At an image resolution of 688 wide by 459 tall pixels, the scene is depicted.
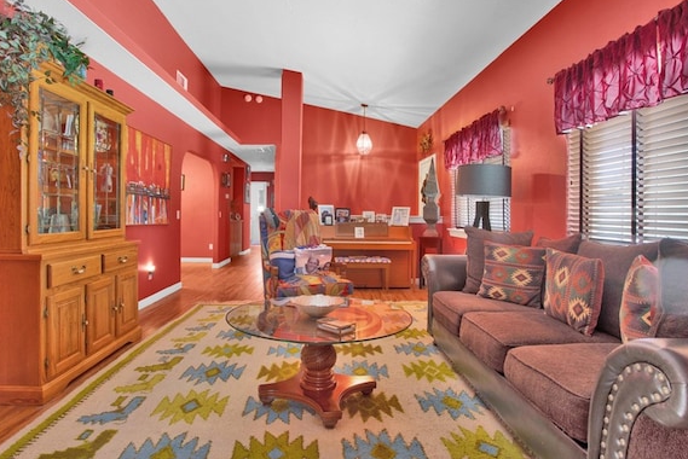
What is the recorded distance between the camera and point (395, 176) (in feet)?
23.7

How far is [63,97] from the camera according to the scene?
7.41 feet

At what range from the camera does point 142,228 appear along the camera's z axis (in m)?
4.16

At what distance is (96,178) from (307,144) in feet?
15.4

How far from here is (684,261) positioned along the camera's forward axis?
1424 millimetres

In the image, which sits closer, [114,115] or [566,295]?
[566,295]

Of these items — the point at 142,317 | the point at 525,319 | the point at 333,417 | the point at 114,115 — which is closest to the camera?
the point at 333,417

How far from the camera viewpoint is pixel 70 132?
238 centimetres

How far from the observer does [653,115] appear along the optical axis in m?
2.32

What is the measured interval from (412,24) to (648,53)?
7.01ft

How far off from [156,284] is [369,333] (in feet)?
11.7

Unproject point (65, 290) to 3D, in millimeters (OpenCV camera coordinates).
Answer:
(-1634, 358, 2163)

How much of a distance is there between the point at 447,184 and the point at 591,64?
3065 mm

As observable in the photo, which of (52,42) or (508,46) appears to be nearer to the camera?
(52,42)

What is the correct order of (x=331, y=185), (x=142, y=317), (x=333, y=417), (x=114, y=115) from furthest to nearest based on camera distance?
1. (x=331, y=185)
2. (x=142, y=317)
3. (x=114, y=115)
4. (x=333, y=417)

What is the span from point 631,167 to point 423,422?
2046 millimetres

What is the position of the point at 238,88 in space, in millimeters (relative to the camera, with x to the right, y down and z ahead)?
(-1915, -2548, 6843)

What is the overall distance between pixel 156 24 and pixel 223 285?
11.1 feet

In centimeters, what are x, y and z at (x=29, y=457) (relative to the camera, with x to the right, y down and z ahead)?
(-130, 94, 151)

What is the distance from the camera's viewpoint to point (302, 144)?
7.13 meters

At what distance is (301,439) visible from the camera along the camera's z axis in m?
1.69

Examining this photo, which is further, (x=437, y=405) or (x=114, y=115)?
(x=114, y=115)

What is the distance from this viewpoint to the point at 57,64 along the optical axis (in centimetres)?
210
